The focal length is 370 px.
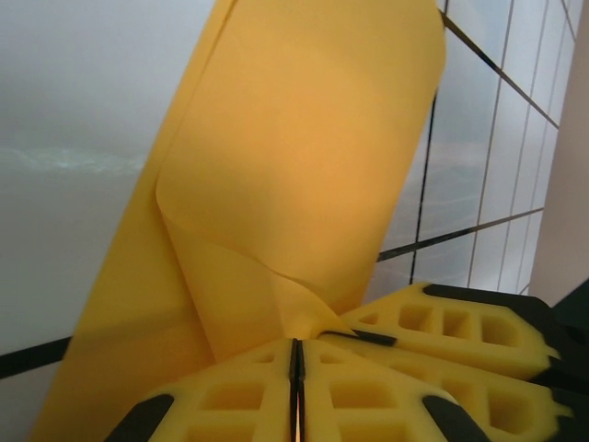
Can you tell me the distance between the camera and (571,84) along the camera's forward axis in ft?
1.533

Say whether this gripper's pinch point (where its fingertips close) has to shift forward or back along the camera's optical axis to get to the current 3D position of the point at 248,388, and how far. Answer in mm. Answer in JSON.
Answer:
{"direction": "back", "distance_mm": 23}

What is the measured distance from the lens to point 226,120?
0.081 m

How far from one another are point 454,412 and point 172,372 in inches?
2.28

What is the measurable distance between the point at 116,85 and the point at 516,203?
1.167ft

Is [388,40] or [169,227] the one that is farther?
[388,40]

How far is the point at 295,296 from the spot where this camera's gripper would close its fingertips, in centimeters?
1.8

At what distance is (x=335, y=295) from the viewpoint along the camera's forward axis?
0.412 feet

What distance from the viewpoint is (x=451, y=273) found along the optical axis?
219 millimetres

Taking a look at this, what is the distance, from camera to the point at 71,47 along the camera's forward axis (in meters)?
0.057

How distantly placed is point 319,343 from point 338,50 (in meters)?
0.081

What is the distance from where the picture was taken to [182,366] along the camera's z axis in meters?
0.083

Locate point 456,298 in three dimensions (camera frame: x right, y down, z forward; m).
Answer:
(0.053, 0.025, 0.119)

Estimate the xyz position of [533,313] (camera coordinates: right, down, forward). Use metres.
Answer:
(0.074, 0.028, 0.111)

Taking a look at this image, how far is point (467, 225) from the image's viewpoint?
0.226 m

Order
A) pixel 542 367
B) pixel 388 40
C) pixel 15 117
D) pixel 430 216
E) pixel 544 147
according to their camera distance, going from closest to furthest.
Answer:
1. pixel 15 117
2. pixel 542 367
3. pixel 388 40
4. pixel 430 216
5. pixel 544 147

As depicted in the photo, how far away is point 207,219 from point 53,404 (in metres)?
0.044

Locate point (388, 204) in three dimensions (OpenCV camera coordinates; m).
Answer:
(0.038, -0.007, 0.143)

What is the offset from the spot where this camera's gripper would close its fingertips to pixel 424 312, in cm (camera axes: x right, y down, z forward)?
(4.2, -0.5, 2.5)

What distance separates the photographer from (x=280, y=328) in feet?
0.331

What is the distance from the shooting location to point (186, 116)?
0.073 m

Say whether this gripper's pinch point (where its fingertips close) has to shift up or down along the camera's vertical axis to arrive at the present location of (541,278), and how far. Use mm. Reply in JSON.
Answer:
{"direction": "down", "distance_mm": 48}

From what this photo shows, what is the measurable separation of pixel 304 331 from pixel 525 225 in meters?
0.365

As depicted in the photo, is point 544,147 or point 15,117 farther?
point 544,147

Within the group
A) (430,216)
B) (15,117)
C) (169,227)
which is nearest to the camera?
(15,117)

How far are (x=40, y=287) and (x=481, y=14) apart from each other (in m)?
0.222
